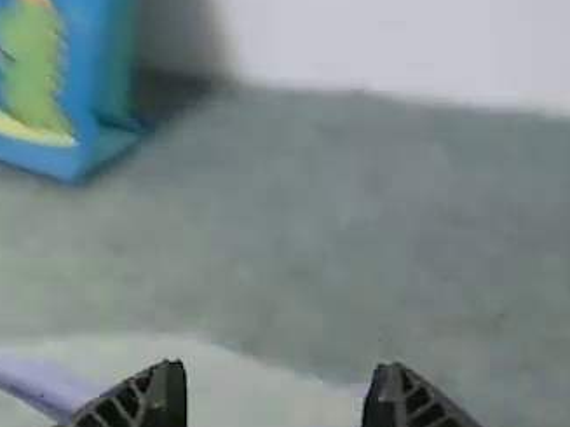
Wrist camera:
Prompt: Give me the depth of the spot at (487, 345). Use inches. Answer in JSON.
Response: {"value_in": 13.9}

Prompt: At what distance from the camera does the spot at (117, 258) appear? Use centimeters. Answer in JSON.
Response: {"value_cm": 45.7}

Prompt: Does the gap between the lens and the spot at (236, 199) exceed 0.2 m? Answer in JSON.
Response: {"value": true}

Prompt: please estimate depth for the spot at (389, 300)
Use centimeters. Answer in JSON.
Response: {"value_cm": 38.6}

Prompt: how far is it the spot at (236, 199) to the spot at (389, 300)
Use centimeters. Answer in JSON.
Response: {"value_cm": 13.3}

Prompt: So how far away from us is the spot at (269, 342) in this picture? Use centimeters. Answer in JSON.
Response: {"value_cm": 38.0}

